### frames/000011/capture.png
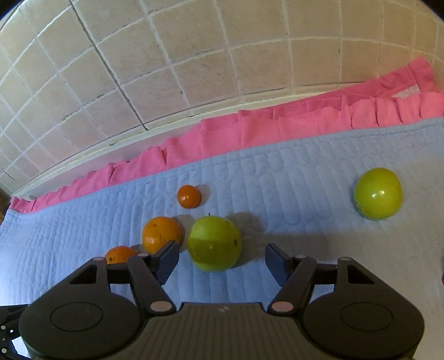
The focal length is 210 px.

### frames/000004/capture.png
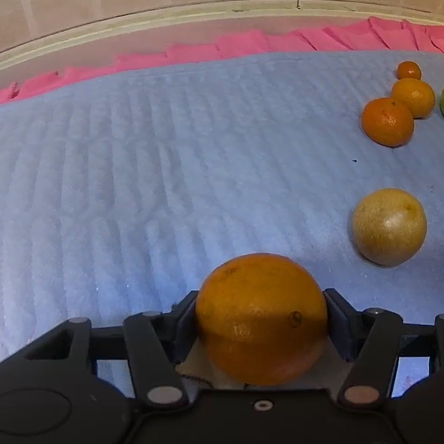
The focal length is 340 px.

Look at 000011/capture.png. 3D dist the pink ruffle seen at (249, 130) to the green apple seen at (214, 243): 157 mm
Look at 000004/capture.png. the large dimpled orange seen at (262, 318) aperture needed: 49 mm
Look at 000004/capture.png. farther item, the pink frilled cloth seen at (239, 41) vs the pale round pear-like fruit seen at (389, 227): the pink frilled cloth
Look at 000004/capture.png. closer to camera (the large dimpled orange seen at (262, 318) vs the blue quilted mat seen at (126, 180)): the large dimpled orange
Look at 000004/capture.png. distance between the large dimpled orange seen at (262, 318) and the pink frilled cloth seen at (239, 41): 283 mm
